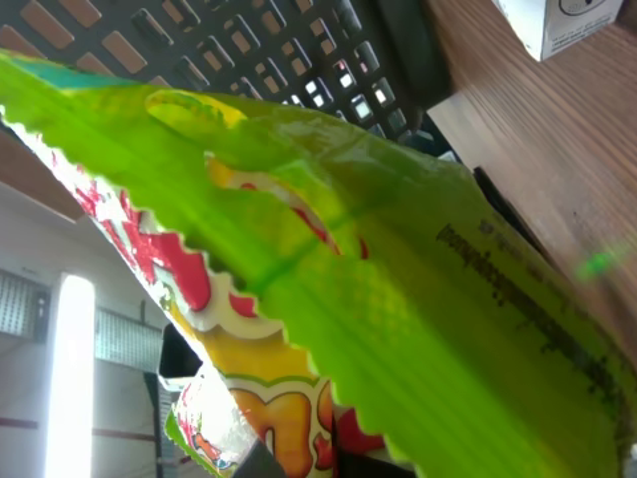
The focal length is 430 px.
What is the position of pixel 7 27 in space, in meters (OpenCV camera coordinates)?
(-0.183, -0.125, 0.254)

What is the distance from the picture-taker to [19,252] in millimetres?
2374

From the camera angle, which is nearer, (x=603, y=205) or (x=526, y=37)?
(x=526, y=37)

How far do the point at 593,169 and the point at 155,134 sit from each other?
184 millimetres

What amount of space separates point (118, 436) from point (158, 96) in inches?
103.18

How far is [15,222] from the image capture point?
2.465 meters

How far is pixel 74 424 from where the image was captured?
174.0 centimetres

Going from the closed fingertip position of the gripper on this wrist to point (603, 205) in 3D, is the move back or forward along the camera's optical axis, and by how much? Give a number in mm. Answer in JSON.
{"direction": "forward", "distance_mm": 99}

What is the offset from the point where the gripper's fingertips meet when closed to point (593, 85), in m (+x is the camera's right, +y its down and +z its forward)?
(0.095, -0.089, 0.053)

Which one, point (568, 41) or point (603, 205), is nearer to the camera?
point (568, 41)

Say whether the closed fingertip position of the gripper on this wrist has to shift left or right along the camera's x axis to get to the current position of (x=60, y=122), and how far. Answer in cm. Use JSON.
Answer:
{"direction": "left", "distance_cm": 5.1}

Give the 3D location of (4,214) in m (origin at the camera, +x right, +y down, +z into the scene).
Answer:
(-1.767, -0.138, 2.444)

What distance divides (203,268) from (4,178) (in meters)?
0.965

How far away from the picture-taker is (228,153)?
86 millimetres

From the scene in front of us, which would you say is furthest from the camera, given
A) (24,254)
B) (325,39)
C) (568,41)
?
(24,254)

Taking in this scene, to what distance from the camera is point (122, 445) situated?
7.382 feet

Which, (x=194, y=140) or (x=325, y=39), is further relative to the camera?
(x=325, y=39)

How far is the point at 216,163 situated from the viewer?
8.3 cm

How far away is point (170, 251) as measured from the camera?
0.074 m

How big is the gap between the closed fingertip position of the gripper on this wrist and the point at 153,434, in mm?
2723

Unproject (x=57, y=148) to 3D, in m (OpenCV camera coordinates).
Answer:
(-0.048, -0.017, 0.080)

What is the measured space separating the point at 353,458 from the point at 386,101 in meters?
0.344

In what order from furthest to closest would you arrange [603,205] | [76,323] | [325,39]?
[76,323] > [325,39] > [603,205]

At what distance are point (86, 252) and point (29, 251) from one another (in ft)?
1.157

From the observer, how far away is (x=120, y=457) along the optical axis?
220.3 centimetres

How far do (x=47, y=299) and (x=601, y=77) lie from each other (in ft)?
8.994

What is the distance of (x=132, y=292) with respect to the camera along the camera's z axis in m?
2.874
